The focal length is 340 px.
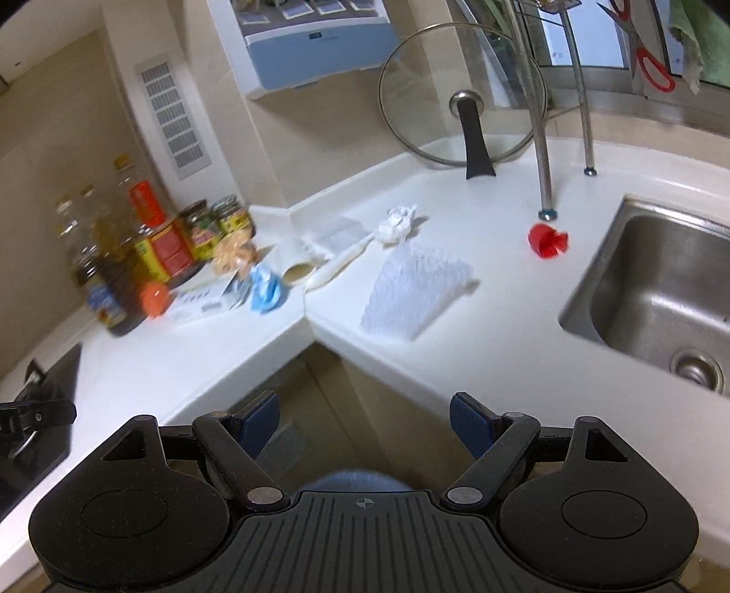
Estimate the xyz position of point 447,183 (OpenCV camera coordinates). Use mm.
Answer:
(168, -255, 607)

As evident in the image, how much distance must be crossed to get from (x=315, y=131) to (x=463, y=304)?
427 millimetres

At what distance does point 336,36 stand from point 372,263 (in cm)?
39.5

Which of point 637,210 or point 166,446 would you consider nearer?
point 166,446

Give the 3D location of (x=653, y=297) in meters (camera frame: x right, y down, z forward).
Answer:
(0.488, -0.030, 0.410)

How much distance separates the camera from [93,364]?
1.609ft

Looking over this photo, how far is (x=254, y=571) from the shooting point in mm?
37

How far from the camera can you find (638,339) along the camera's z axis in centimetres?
38.8

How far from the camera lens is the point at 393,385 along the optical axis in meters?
0.297

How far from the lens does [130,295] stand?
525 mm

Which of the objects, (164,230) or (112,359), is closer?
(112,359)

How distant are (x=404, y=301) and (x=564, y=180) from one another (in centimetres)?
42.7

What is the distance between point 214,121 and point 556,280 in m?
0.694

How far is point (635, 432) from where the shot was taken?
0.527 feet

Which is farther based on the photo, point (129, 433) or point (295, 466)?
point (295, 466)

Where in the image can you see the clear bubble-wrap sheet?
(414, 292)

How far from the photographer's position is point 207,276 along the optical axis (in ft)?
1.994

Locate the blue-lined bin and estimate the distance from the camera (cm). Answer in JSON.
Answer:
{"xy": [355, 479], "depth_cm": 46.0}

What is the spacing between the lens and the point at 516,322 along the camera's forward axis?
280 mm
